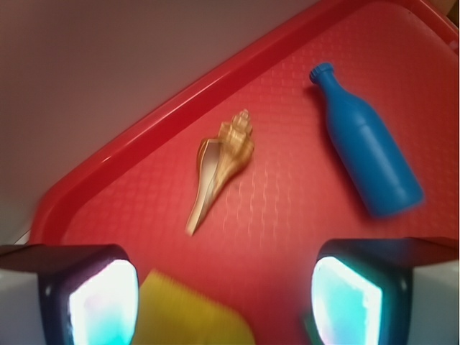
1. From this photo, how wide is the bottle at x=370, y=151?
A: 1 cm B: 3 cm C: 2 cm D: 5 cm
B
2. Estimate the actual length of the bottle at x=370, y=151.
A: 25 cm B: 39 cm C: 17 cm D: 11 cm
D
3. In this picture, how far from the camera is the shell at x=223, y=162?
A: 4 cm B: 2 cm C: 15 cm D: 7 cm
C
